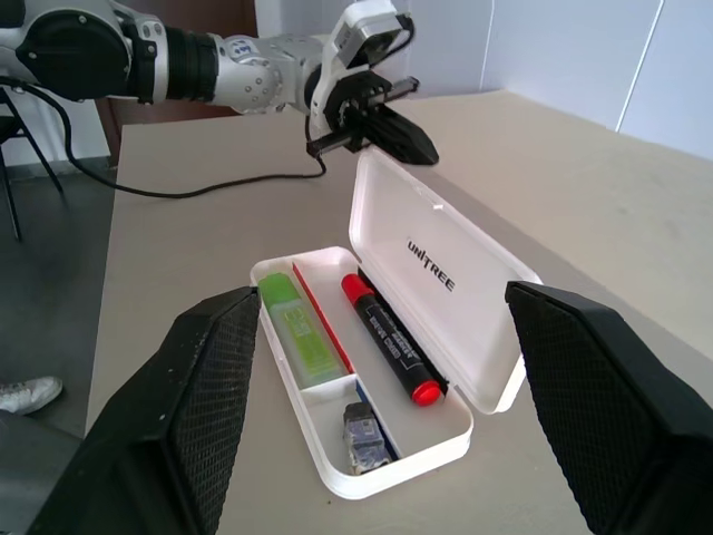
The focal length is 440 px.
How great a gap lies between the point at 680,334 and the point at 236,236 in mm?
399

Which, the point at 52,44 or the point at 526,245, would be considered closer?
the point at 52,44

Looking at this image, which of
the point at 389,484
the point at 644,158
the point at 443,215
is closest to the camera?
the point at 389,484

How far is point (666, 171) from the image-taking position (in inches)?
24.44

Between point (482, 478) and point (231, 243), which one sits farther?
point (231, 243)

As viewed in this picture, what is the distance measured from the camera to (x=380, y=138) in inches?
14.11

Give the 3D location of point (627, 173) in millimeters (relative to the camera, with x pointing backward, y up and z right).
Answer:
(-618, 127, 389)

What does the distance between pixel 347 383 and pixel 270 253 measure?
180 millimetres

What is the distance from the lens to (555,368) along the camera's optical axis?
8.1cm

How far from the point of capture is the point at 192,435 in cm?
6.3

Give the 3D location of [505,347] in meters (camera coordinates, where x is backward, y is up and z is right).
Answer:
(-0.238, -0.045, 0.083)

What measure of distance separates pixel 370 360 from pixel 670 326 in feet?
0.856

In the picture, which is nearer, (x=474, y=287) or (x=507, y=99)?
(x=474, y=287)

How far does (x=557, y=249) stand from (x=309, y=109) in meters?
0.288

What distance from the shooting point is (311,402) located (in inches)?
10.93

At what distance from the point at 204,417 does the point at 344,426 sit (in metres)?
0.202

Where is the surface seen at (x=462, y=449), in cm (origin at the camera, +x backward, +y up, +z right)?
(-25.1, -10.6, 6.4)

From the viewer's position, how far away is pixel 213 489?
0.070m

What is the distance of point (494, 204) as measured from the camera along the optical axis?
1.757ft

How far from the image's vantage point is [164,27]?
0.339m

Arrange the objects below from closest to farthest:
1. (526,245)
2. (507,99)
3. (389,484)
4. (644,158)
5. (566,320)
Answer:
(566,320), (389,484), (526,245), (644,158), (507,99)

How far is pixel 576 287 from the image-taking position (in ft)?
1.340

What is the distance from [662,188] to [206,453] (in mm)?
682
